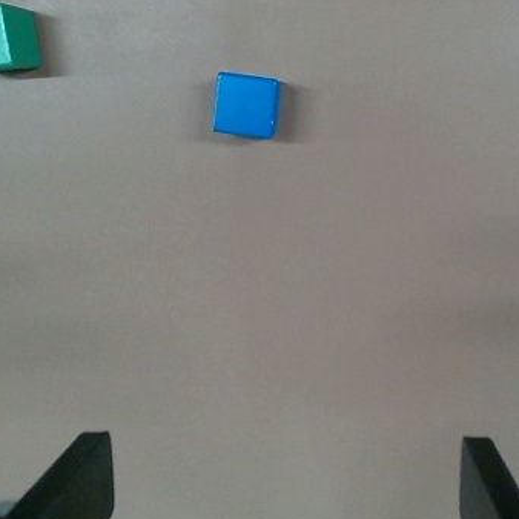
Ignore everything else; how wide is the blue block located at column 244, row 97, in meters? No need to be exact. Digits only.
0.05
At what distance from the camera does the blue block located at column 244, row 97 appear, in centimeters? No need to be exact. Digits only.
50
